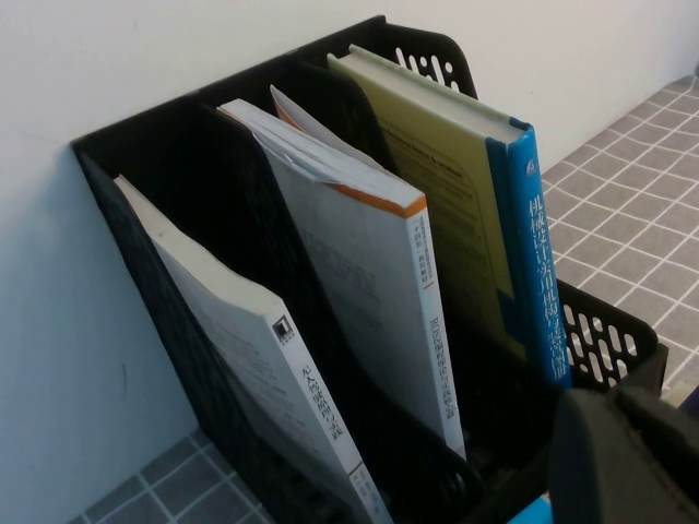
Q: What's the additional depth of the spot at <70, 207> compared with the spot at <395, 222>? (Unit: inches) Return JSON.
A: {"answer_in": 3.8}
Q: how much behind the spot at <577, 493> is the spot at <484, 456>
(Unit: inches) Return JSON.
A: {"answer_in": 18.1}
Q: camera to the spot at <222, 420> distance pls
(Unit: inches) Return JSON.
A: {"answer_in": 20.2}
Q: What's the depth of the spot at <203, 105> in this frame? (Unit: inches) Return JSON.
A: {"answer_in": 17.5}
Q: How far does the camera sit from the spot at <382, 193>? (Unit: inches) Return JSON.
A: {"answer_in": 13.7}
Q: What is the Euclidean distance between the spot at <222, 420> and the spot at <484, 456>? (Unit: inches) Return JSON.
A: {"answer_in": 8.6}
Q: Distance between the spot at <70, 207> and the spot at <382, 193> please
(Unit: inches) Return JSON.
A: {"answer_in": 8.8}
